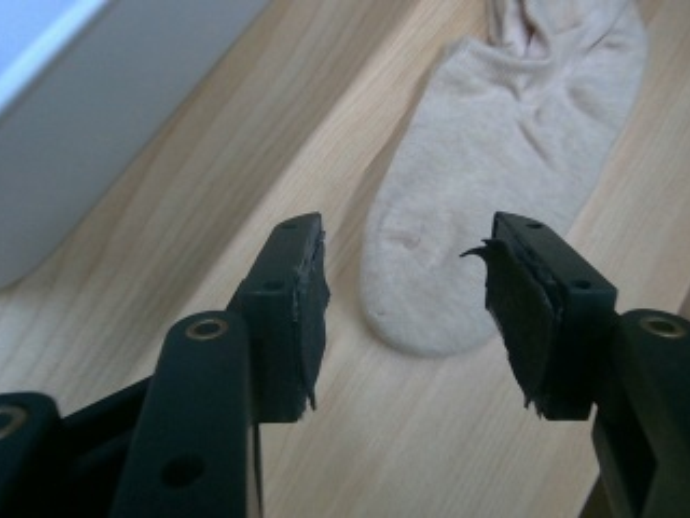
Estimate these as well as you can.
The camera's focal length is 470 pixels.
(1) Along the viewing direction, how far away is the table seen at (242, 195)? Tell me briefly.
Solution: Around 6.9 in.
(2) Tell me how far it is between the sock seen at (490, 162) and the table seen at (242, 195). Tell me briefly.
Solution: The distance is about 4.0 in.
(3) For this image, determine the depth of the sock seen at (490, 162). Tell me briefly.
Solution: The depth is 7.6 in.
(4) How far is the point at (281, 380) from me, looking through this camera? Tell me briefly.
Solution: 3.2 in.
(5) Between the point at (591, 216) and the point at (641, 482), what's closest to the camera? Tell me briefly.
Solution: Looks like the point at (641, 482).
